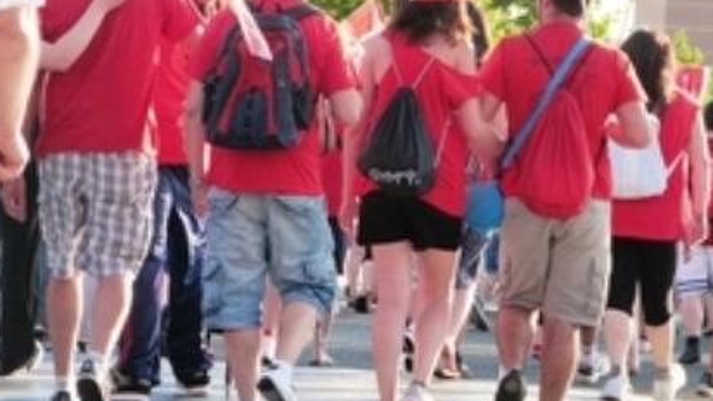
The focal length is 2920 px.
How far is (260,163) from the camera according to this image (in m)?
9.96

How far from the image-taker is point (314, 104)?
1003cm

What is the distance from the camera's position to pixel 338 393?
12.8 meters

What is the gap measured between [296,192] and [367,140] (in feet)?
1.84

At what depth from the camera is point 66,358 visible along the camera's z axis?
1038 centimetres

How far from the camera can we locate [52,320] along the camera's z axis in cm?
1037

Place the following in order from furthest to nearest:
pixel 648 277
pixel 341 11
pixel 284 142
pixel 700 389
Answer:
pixel 341 11 → pixel 700 389 → pixel 648 277 → pixel 284 142

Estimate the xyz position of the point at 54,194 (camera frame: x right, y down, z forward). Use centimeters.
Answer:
(-106, -2, 1021)

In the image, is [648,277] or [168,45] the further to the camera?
[648,277]

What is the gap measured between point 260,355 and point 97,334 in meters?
0.58

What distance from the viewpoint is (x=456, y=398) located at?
1313cm

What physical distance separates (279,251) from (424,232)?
0.63 m

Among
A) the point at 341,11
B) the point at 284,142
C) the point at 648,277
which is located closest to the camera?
the point at 284,142

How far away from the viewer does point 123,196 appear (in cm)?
1016

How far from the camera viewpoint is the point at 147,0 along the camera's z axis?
33.7 ft

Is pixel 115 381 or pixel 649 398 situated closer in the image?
pixel 115 381

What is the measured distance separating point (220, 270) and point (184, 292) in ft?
6.32

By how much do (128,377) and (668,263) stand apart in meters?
3.48

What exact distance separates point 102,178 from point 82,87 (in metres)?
0.34

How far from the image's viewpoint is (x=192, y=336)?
39.2 feet

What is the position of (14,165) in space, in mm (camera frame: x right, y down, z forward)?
(-659, -68, 5630)

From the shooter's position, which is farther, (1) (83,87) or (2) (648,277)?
(2) (648,277)

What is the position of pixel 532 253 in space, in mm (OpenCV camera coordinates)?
(624, 188, 10392)
